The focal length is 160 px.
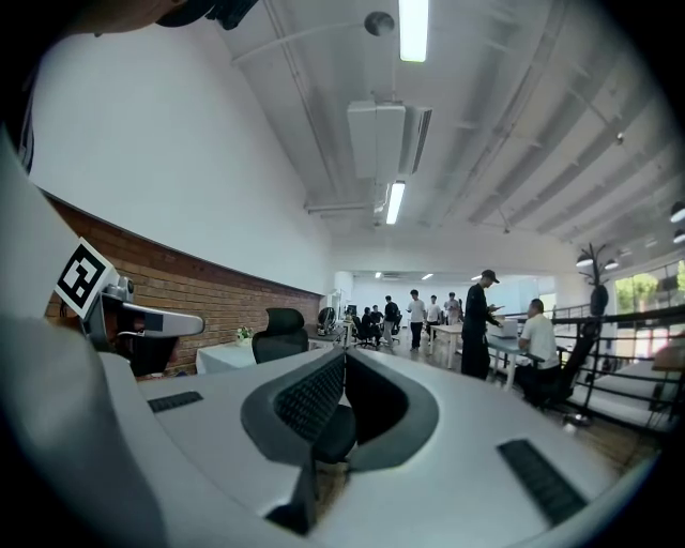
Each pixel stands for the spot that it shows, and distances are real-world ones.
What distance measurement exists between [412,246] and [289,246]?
297.9 cm

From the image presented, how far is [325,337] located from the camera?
81.77 inches

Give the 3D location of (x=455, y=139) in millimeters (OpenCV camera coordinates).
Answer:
(1527, -1792, 1597)

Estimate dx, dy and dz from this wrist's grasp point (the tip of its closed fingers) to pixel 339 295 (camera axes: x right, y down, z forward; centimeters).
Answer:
(-12.5, 70.8, 455.2)

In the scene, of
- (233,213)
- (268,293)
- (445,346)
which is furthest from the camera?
(445,346)

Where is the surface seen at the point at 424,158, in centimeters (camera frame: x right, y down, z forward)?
(121.0, -167.9, 202.0)

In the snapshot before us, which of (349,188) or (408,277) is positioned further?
(408,277)

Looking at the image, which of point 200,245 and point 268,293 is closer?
point 200,245

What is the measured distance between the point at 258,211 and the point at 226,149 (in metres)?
0.638

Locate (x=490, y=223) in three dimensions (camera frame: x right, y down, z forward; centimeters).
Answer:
(374.0, -119.3, 321.3)

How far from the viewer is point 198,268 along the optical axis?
0.963 meters

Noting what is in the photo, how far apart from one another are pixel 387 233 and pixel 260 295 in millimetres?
3266

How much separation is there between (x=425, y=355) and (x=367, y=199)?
3.759 m

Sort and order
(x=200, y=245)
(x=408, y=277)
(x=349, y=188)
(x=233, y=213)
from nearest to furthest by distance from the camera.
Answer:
(x=200, y=245) → (x=233, y=213) → (x=349, y=188) → (x=408, y=277)

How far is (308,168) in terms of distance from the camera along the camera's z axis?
2086 millimetres

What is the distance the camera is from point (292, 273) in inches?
86.75

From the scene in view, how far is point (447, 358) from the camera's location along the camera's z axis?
304.3 cm

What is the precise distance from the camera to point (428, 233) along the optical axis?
3796 millimetres

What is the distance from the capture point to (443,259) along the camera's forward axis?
11.918ft

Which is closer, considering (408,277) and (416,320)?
(416,320)

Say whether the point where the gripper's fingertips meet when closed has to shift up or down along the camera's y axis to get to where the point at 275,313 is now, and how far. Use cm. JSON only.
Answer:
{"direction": "down", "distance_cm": 22.1}

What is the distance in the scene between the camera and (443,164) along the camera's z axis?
80.41 inches

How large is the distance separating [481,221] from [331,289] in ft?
13.454

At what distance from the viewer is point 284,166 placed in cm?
177.6

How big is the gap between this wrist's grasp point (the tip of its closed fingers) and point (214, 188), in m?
1.386

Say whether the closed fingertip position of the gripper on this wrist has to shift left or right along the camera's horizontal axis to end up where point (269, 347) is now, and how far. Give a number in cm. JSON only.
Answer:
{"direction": "left", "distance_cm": 44.4}

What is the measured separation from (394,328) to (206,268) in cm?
459.1
